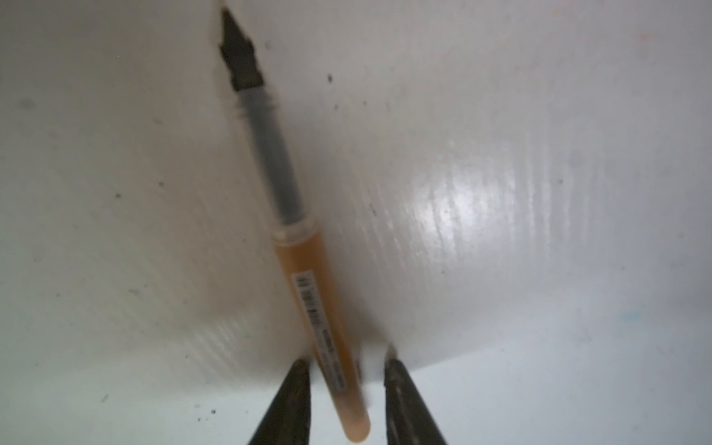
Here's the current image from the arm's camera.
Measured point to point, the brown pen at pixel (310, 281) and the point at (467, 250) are 4.4 cm apart.
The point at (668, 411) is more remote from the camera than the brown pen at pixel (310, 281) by 3.7 cm.
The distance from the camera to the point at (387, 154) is 6.6 cm.
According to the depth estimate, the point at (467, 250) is 7.8 cm from the camera.
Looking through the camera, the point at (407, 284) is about 8.3 cm away.
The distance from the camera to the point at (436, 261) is 8.0 cm.
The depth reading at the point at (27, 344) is 8.2 cm.
